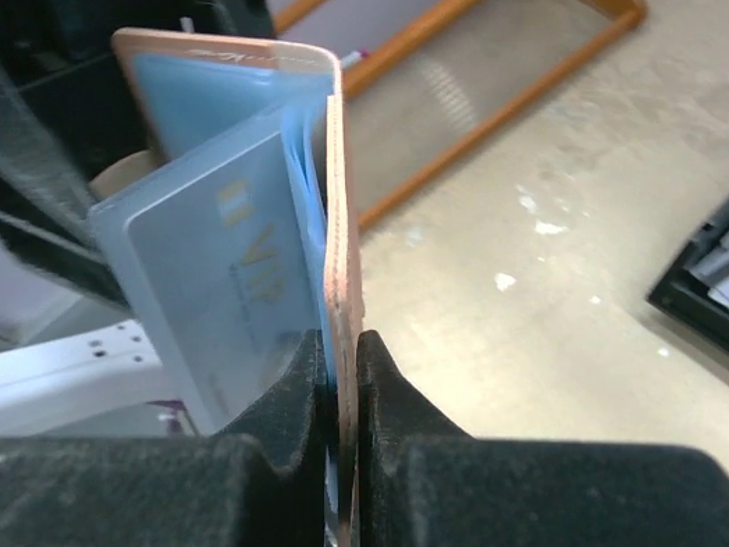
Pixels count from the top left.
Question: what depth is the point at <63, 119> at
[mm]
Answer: roughly 161mm

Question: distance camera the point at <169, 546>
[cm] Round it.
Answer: roughly 3cm

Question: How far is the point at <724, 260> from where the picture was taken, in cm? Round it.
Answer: roughly 47cm

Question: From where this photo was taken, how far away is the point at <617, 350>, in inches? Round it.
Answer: roughly 19in

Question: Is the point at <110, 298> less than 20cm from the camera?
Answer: yes

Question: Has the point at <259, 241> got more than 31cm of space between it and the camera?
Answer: no

